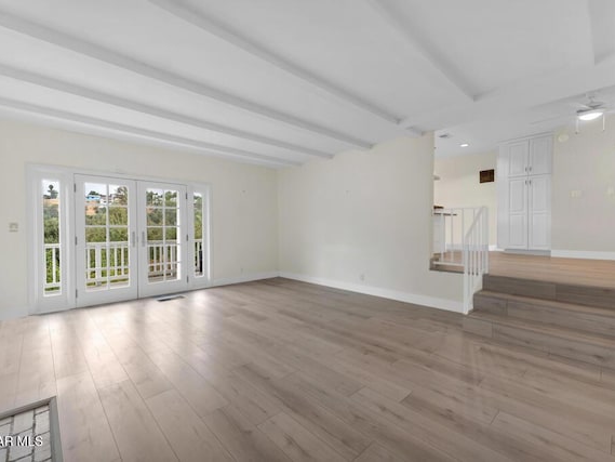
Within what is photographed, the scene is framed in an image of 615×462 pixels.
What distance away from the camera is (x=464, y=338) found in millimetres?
3003

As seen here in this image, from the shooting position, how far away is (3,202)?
3730 millimetres

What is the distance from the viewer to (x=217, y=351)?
2.76 m

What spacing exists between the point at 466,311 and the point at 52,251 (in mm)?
5786

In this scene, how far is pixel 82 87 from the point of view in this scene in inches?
110

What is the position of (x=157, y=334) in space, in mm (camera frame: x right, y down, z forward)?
(-1709, 1182, 3200)

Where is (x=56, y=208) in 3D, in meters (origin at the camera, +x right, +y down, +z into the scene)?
(-3.74, -0.34, 4.21)

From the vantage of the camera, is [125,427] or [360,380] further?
[360,380]

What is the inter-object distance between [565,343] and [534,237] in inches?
153

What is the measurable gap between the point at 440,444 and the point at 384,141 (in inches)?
168

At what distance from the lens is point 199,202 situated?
5705 mm

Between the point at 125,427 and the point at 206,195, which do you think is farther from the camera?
the point at 206,195

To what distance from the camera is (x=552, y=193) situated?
5.29 m

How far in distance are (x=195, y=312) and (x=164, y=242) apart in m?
1.82

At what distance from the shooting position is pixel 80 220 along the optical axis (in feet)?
14.2

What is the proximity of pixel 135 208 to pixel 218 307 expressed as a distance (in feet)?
7.61

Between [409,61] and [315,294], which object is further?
[315,294]

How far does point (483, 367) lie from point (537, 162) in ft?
16.8

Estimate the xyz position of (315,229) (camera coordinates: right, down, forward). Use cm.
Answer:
(17, -2, 607)

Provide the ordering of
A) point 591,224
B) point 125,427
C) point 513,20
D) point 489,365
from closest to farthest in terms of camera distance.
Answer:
1. point 125,427
2. point 513,20
3. point 489,365
4. point 591,224

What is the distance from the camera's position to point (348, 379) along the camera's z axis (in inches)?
87.4

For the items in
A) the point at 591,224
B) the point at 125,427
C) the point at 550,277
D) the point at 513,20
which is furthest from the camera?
the point at 591,224

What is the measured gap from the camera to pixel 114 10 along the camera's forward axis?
6.03 ft
